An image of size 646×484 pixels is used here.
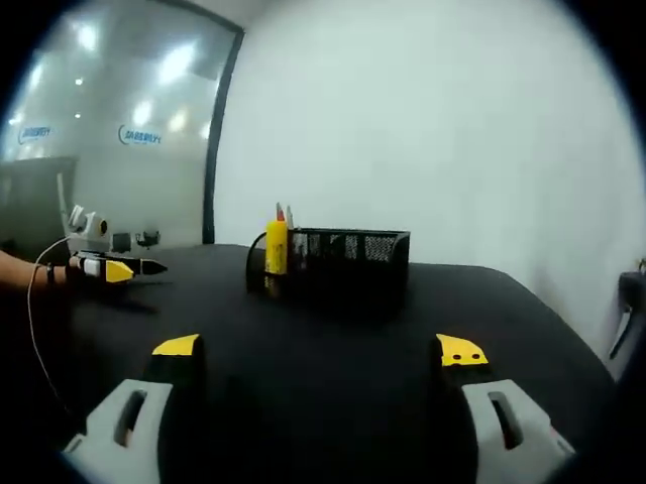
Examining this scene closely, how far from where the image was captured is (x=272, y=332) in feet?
0.68

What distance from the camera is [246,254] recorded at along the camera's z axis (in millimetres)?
709

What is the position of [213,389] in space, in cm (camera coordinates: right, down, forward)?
(-7.4, 10.3, 10.9)

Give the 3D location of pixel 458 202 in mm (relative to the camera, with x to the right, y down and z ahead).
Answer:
(381, -108, 496)

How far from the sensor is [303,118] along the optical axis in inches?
28.77

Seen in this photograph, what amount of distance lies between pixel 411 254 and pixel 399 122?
40.7cm

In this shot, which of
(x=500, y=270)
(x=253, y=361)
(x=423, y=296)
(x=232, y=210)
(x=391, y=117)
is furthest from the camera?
(x=232, y=210)

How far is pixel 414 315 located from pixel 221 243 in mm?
1022

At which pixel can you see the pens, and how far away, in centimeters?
[281,213], 37.4 centimeters

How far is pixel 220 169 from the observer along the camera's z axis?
1.01m

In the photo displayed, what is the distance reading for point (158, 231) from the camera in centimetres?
83.0

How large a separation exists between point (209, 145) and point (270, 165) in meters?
0.51

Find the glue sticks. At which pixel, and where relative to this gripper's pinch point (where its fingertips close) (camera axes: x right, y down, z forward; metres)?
(276,254), offset (-0.083, -0.034, 0.212)

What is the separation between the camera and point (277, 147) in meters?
0.80

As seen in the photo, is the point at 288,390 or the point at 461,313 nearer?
the point at 288,390

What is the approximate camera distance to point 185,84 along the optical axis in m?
0.77

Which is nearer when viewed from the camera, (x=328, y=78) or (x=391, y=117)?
(x=391, y=117)

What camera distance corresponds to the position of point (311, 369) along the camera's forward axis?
0.15 meters

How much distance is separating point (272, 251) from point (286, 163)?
0.55m
